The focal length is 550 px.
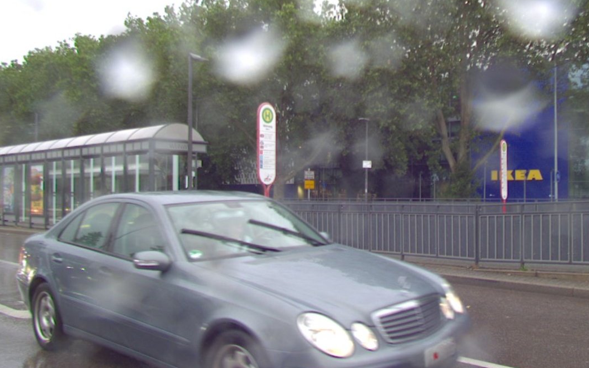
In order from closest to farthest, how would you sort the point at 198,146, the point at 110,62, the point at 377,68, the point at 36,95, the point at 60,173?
the point at 198,146, the point at 60,173, the point at 377,68, the point at 110,62, the point at 36,95

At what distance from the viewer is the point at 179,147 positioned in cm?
1585

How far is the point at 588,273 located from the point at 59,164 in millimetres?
21263

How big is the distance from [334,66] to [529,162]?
104 feet

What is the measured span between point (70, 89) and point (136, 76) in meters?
16.9

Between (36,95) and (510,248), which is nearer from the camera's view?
(510,248)

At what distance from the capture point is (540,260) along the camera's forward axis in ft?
25.1

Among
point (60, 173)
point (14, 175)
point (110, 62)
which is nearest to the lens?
point (60, 173)

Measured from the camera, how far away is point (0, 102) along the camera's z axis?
208 ft

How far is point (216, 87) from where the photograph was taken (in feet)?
139

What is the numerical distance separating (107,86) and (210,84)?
17346mm

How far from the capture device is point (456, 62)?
2979cm

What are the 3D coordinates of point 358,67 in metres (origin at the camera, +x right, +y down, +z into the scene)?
(4.10, -7.12, 34.59)

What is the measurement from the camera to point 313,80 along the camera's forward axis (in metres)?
45.2

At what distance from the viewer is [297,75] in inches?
1679

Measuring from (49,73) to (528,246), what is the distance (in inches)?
2376

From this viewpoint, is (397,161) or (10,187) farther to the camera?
(397,161)

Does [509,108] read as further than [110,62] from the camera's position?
No

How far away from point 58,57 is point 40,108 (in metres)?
7.91

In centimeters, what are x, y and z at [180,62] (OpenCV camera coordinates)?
(-858, -903, 4342)

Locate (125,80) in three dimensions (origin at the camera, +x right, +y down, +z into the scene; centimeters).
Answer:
(-1281, -778, 4388)

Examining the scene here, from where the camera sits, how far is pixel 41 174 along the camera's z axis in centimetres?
2036

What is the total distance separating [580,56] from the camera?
27909 mm
